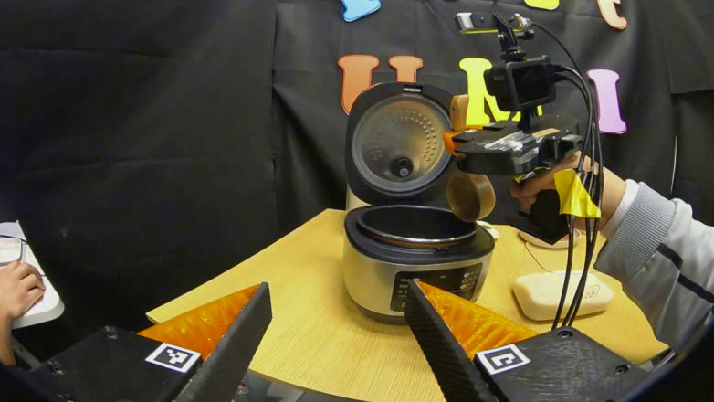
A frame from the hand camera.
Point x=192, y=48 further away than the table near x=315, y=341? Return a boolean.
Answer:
True
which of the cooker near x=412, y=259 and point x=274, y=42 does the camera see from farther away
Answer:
Point x=274, y=42
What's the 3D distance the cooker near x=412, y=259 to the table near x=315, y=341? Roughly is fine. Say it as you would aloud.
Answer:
One hundred eighty-four millimetres
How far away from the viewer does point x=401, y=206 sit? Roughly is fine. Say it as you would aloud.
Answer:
Five hundred fifty-four millimetres
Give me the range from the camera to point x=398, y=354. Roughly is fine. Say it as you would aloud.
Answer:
Three hundred thirty-three millimetres
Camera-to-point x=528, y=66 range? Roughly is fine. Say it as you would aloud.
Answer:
Two hundred twenty-nine millimetres
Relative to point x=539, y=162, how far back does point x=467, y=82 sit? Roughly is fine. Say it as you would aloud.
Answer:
Six hundred eighty-six millimetres
